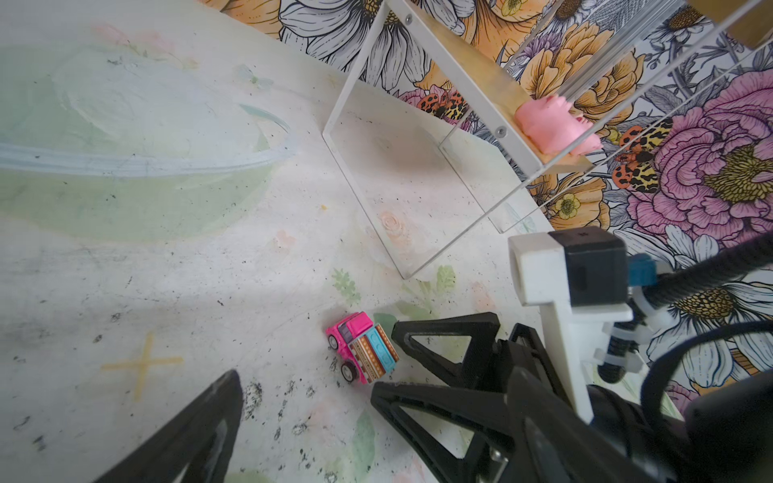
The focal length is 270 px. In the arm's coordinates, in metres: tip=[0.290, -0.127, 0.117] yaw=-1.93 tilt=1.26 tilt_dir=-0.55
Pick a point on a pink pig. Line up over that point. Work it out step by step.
Pink pig: at (546, 121)
Spot straight below the gripper: (280, 435)
Error right in the image ≈ 0.102 m
Error up in the image ≈ 0.163 m
Image right, in the arm's axes = (cos(yaw), sin(yaw)) = (cos(-1.93), sin(-1.93)) = (-0.352, -0.936)
Image up, in the arm's axes = (-sin(yaw), cos(yaw)) = (0.936, -0.352)
Move = error right × image right + error up × image up = 0.102 × (-0.352, -0.936) + 0.163 × (0.936, -0.352) = (0.117, -0.153) m
New position = tip + move = (0.290, -0.127) + (0.117, -0.153) = (0.407, -0.280) m
Length of the move = √(0.117² + (-0.153)²) = 0.193 m
Lined up already (within 0.02 m)? 0.193 ≥ 0.02, so no
